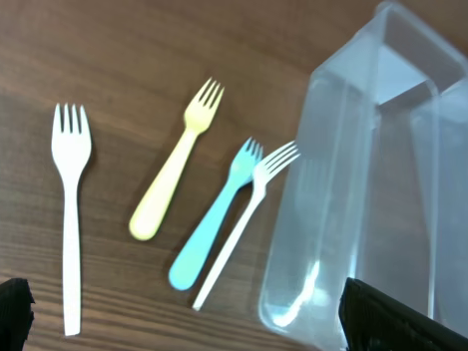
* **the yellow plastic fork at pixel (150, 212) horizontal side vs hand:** left
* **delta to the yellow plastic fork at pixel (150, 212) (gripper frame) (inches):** left: 1.1, down: 2.4, forward: 5.7
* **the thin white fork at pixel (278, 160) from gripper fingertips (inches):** 9.5
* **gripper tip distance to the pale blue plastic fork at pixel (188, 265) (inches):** 6.4
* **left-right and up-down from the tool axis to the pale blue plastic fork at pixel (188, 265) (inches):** right: 0.1, down: 3.9
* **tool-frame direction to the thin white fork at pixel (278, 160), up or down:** down
